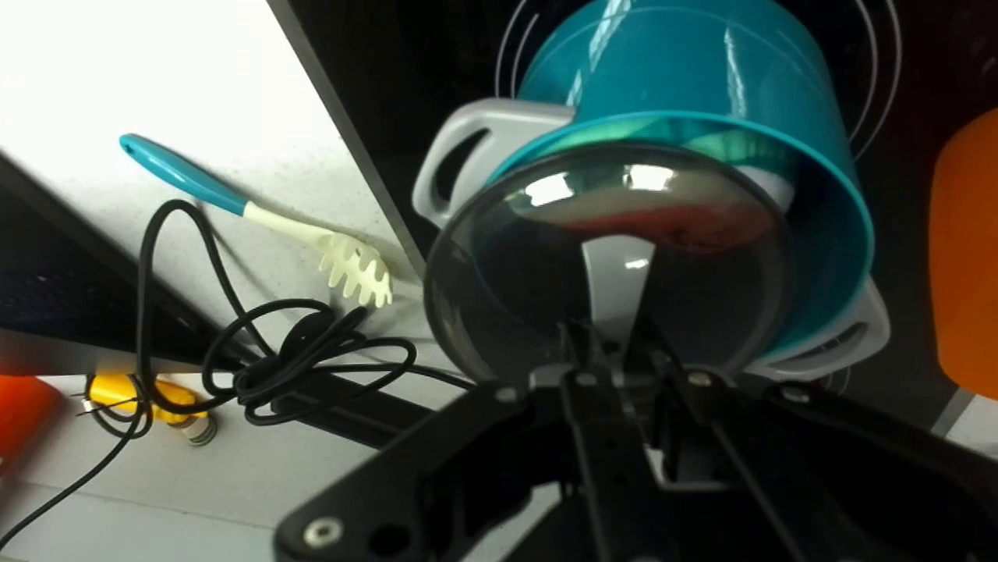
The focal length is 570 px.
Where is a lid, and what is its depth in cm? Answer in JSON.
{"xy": [625, 231], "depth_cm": 15.0}
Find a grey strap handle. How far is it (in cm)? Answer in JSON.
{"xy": [514, 119], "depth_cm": 13.5}
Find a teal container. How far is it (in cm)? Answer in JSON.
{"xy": [674, 71], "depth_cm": 13.7}
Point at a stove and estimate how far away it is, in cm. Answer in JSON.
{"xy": [403, 59], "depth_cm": 22.7}
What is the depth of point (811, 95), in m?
0.146
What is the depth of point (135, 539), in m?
0.614
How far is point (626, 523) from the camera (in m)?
0.077
